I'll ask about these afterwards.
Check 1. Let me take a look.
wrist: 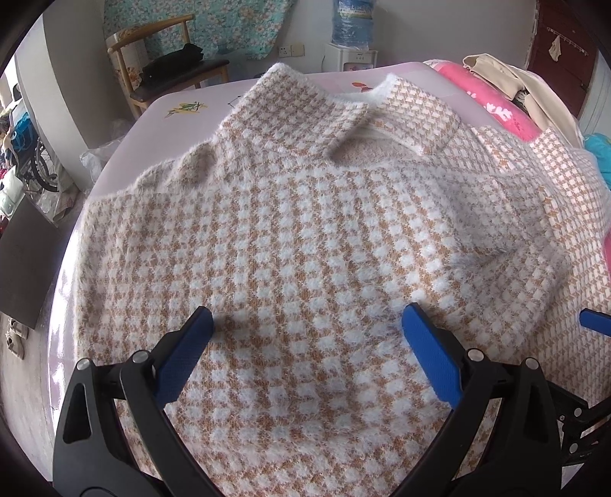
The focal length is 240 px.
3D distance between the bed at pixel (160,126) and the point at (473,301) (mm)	373
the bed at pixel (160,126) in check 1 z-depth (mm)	245
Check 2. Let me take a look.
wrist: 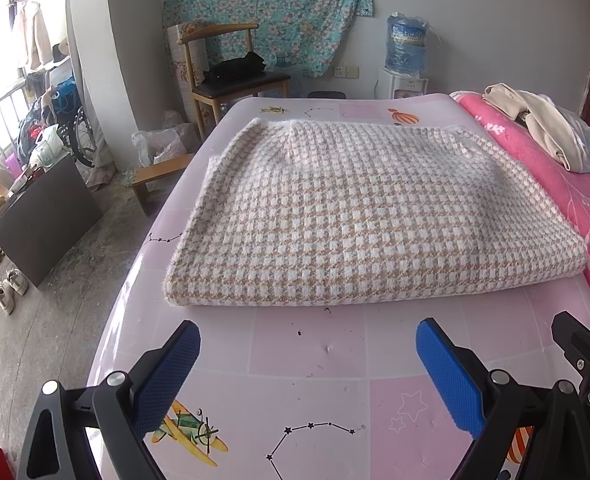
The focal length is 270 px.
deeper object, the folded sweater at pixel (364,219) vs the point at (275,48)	point at (275,48)
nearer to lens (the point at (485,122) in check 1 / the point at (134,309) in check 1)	point at (134,309) in check 1
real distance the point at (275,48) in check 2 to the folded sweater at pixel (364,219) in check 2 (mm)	1657
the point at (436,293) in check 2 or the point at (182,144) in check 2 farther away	point at (182,144) in check 2
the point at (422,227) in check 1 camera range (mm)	120
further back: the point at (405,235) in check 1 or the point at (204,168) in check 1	point at (204,168) in check 1
